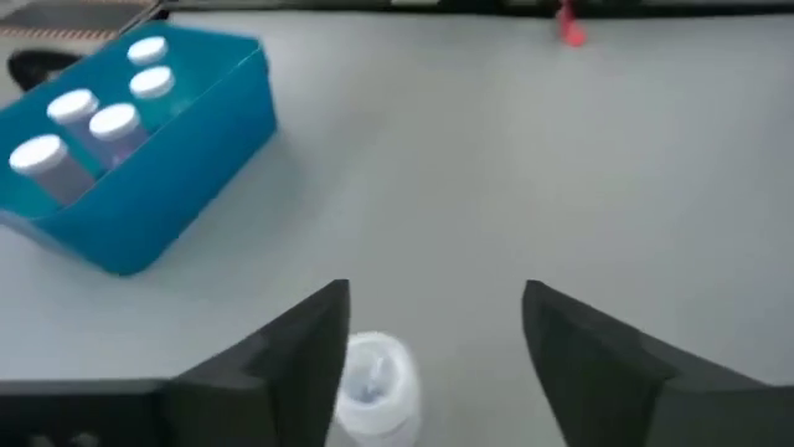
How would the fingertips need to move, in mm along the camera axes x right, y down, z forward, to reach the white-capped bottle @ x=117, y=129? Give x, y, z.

(-187, -80, 139)

